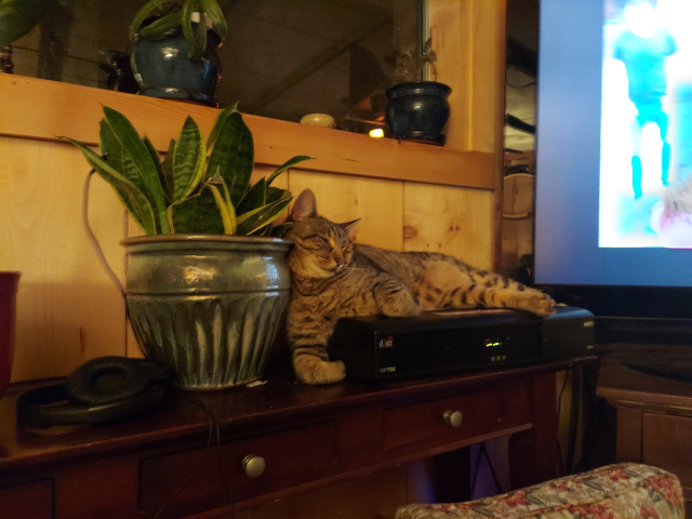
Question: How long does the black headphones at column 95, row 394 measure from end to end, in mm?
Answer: about 185 millimeters

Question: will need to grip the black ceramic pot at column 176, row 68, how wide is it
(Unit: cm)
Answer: about 15.8 centimeters

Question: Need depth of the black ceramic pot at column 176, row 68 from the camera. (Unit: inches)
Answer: about 35.6 inches

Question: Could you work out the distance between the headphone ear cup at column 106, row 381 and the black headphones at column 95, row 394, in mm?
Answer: about 33 millimeters

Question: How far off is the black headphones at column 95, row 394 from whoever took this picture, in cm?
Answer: about 58.2 centimeters

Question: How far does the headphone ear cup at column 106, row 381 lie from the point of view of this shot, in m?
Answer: about 0.614 meters

